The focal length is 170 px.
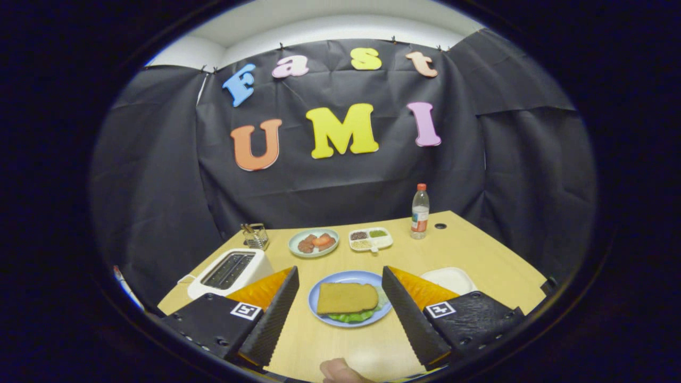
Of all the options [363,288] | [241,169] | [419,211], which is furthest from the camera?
[241,169]

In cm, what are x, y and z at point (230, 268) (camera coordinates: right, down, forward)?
(-21.9, 16.1, 24.0)

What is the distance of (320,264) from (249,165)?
707 mm

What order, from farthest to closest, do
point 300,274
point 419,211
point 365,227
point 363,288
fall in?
1. point 365,227
2. point 419,211
3. point 300,274
4. point 363,288

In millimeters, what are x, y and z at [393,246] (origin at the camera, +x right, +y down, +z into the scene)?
(169, 202, 556)

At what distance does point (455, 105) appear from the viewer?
736 mm

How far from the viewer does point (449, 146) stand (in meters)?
0.822

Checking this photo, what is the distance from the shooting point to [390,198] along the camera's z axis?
0.898 meters

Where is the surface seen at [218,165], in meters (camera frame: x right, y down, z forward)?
(-0.746, -0.203, 0.784)

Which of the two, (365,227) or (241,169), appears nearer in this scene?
(365,227)

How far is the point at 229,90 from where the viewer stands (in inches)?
27.32

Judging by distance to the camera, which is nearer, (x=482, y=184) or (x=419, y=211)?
(x=419, y=211)

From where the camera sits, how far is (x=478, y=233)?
50.5 centimetres

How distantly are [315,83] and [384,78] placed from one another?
1.314ft

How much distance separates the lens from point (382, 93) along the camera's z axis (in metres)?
0.772

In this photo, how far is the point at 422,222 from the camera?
1.810ft

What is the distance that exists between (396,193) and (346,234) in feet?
1.279

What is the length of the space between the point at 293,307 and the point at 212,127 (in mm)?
1133

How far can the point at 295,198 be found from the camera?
34.67 inches

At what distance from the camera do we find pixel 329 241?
615 millimetres

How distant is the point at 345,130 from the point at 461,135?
685 mm

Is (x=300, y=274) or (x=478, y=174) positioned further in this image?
(x=478, y=174)

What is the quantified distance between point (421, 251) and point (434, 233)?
0.147 meters
